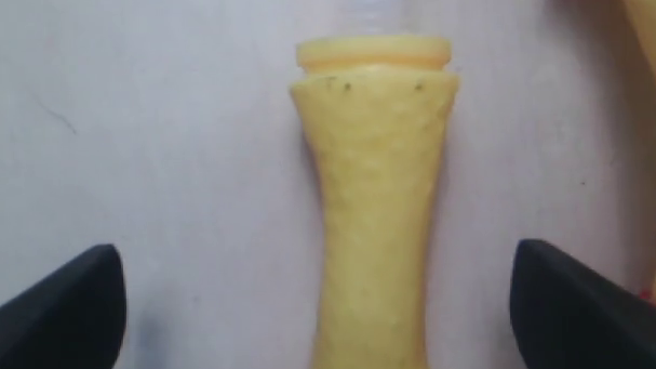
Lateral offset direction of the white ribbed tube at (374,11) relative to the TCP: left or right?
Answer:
right
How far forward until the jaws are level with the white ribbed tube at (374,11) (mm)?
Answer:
roughly 49 millimetres
